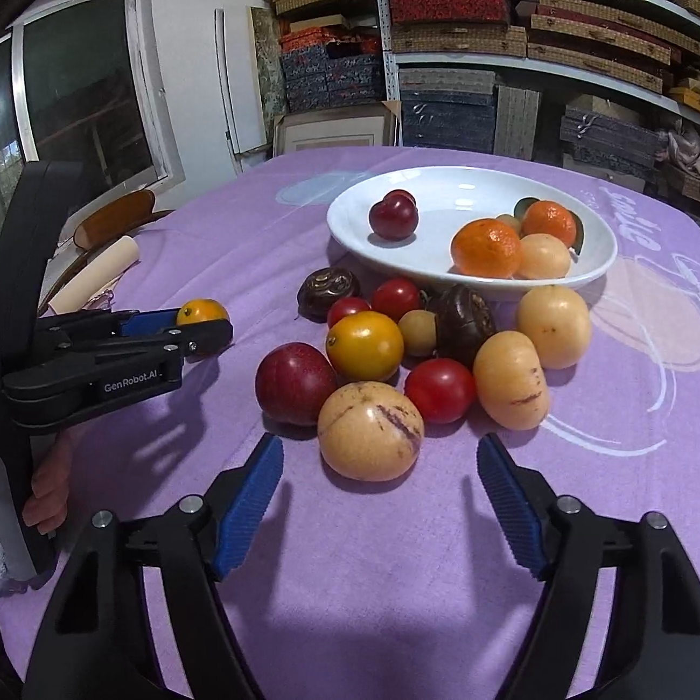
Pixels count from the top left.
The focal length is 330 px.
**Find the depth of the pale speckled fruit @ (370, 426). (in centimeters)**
12.3

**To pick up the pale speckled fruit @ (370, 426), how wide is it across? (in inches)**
1.7

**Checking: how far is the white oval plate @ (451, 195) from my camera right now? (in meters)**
0.338

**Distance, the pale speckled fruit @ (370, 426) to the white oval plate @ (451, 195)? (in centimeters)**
31.0

